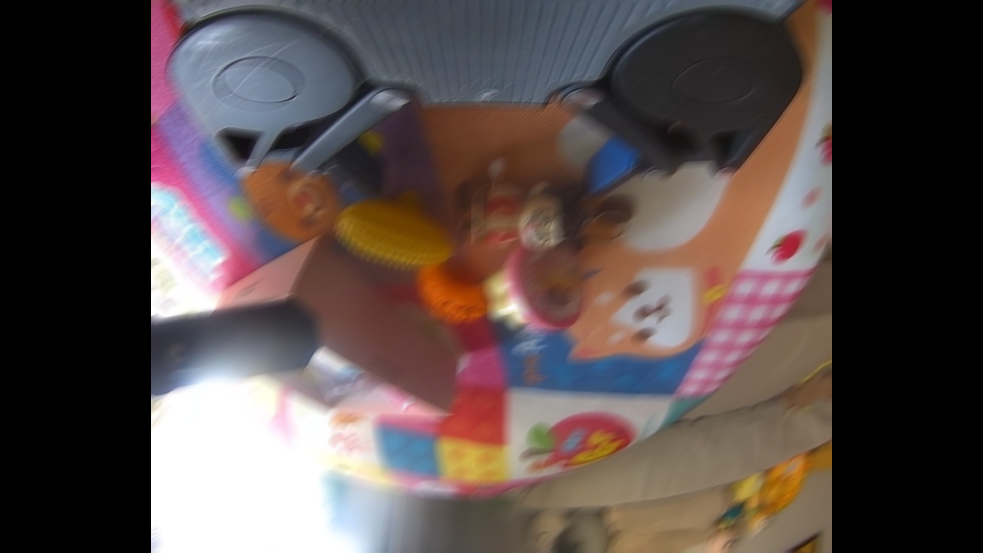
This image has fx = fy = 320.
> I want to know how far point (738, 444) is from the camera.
79.2cm
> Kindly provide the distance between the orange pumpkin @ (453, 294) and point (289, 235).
13.1cm
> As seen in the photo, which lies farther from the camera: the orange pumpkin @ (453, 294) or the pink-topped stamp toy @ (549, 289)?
the orange pumpkin
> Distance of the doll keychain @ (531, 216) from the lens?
14.8cm
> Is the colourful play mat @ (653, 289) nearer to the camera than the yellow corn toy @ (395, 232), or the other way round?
the yellow corn toy
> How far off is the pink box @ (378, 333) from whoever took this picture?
23.6cm
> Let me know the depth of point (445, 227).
19.1cm
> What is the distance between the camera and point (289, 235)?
20.4cm
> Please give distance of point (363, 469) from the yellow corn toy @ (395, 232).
50.6cm
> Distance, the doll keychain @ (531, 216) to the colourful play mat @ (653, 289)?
13.2cm
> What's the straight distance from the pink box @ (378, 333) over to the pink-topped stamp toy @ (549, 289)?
13.8cm
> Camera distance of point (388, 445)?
43.5cm
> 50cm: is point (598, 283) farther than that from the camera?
nope
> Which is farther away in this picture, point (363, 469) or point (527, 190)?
point (363, 469)
